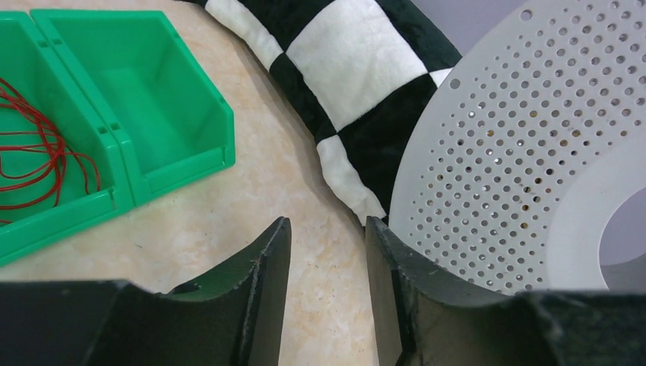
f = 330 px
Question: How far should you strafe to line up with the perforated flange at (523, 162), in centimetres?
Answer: right 6.6 cm

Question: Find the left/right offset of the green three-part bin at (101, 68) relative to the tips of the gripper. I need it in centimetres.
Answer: left 25.5 cm

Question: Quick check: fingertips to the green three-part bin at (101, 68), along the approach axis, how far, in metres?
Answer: roughly 0.252 m

